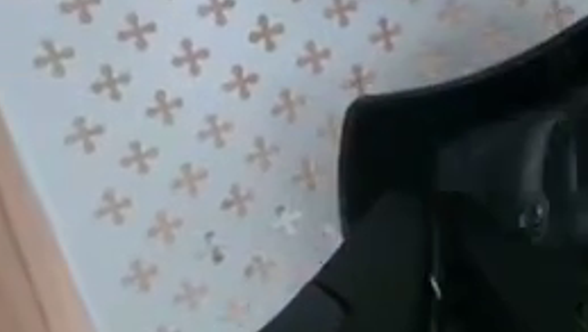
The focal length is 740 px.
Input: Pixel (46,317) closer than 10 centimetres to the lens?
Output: No
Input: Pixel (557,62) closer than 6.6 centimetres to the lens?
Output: No
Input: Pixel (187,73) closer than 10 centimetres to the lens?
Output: No
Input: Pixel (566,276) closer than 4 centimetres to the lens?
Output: No
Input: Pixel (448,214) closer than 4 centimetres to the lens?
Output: No
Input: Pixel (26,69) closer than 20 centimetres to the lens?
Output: Yes
